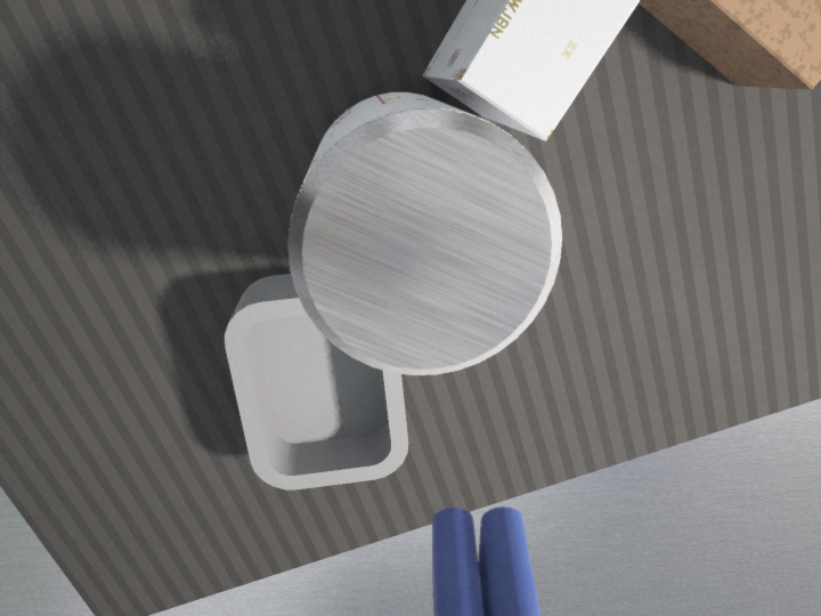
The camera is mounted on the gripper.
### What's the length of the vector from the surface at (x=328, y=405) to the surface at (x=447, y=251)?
Around 0.152 m.

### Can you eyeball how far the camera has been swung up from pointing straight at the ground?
Around 22 deg.

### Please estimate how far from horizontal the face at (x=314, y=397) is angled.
Around 0 deg.

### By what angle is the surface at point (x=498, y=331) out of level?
Around 0 deg.

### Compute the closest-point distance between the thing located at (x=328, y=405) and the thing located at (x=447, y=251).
Around 0.004 m.

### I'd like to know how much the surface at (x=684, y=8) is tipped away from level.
Around 90 deg.

